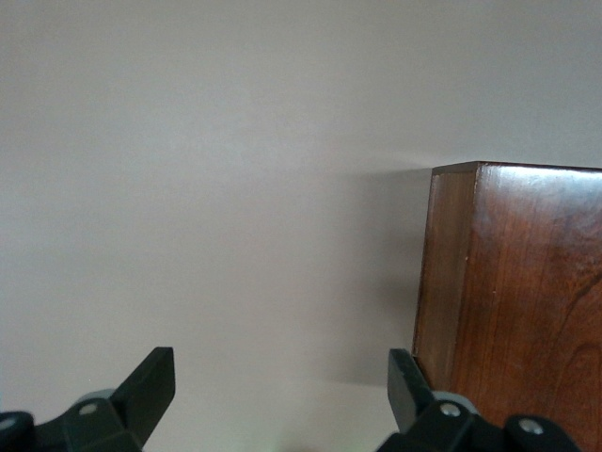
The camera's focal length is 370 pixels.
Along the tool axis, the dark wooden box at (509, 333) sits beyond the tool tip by 10.4 inches.
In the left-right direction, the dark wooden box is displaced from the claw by 10.1 inches to the right.
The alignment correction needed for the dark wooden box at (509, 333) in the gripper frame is 10.1 inches to the right and 3.4 inches down.
